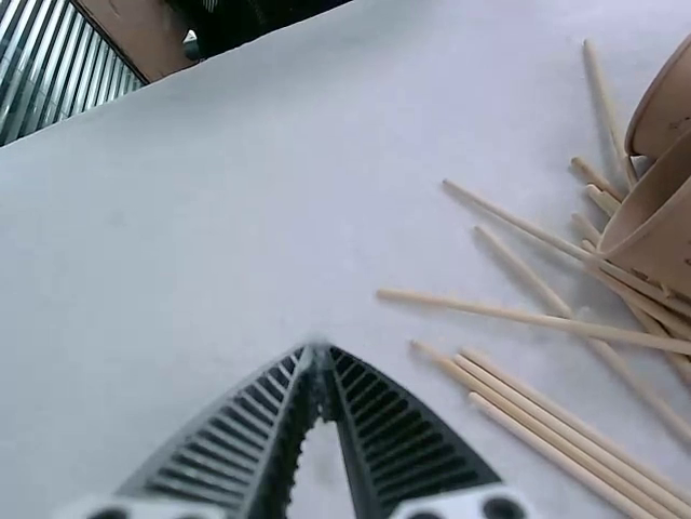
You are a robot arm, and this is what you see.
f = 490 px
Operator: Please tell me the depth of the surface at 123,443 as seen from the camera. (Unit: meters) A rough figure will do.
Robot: 0.28
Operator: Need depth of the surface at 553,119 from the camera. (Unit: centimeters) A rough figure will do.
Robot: 30
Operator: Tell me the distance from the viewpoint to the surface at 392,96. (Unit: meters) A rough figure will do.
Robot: 0.35
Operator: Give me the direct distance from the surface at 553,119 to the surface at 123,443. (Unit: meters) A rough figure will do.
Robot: 0.32
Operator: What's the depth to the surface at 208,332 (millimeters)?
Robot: 302
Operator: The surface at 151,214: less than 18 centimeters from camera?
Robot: no
